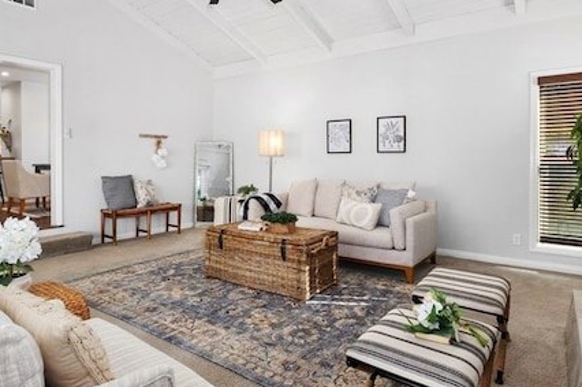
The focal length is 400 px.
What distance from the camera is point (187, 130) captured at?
674 centimetres

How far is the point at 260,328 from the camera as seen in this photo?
2867mm

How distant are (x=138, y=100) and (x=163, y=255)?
2.53 metres

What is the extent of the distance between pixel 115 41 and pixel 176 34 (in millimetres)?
1031

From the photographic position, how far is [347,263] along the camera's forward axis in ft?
15.2

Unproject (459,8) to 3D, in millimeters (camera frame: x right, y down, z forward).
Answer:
(1934, -2129, 4542)

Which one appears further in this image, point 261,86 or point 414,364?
point 261,86

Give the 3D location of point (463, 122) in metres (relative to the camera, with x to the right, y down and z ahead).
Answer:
(2.04, -0.86, 4.79)

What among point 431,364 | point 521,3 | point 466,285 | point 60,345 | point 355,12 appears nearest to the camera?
point 60,345

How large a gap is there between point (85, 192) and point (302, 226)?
121 inches

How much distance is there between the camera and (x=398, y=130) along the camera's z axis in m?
5.21

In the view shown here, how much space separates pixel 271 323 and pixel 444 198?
2.97 m

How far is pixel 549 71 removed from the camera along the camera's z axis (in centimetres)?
428

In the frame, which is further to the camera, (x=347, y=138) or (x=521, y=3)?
(x=347, y=138)

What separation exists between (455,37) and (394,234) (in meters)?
2.57

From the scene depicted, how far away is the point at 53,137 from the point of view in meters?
5.14

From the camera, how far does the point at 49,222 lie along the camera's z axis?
5.84 metres

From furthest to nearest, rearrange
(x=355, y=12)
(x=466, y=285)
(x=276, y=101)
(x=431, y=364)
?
(x=276, y=101) → (x=355, y=12) → (x=466, y=285) → (x=431, y=364)

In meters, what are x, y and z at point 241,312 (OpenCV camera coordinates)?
(-0.39, 0.90, 3.16)

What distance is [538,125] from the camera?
4.44 meters

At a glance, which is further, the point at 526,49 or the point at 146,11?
the point at 146,11

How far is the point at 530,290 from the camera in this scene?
12.4 ft

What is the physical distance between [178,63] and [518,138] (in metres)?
5.05
